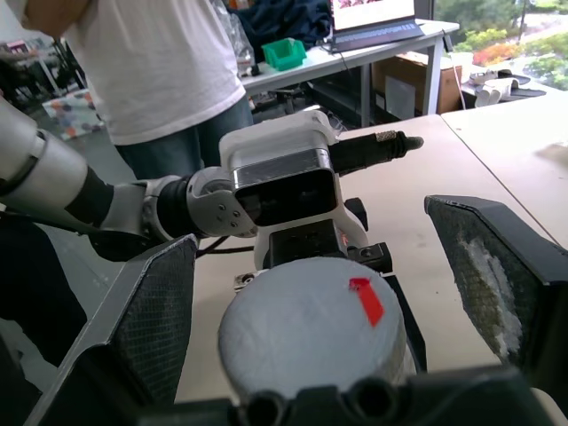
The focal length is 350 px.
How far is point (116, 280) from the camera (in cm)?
7.4
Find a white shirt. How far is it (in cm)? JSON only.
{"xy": [156, 59], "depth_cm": 82.9}
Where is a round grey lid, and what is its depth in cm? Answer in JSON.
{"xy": [298, 330], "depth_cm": 7.6}
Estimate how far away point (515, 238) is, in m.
0.068
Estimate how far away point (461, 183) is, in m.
0.453
